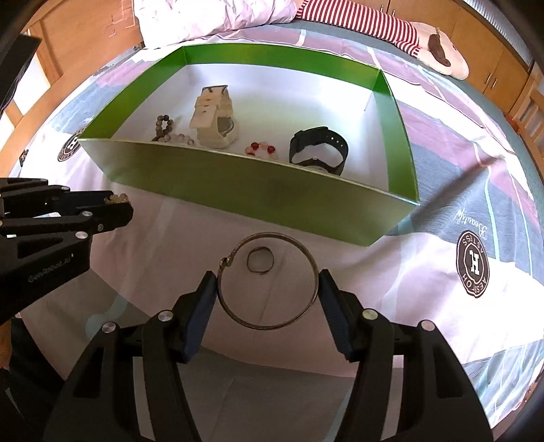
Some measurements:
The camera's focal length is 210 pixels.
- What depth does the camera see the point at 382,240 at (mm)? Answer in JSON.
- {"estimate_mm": 163}
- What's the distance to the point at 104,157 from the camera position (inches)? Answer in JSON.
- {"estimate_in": 5.5}
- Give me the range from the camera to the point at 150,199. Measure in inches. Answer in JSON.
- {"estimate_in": 7.0}
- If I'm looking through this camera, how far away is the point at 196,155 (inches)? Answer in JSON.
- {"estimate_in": 4.4}
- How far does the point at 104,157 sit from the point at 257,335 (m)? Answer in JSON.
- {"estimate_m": 0.196}
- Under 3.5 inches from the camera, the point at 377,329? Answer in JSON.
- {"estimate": true}
